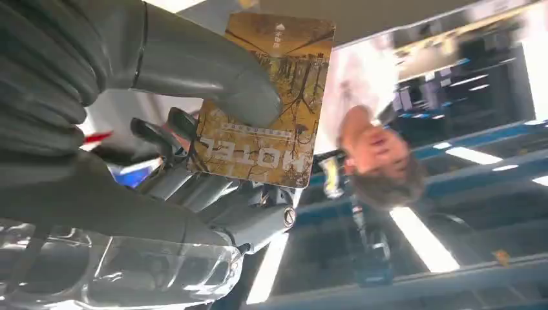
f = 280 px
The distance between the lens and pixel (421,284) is 2.1 m.
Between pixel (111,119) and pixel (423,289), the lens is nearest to pixel (111,119).
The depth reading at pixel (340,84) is 0.9 m.
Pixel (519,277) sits 2.0 m from the camera.
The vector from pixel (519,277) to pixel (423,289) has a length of 0.7 m.
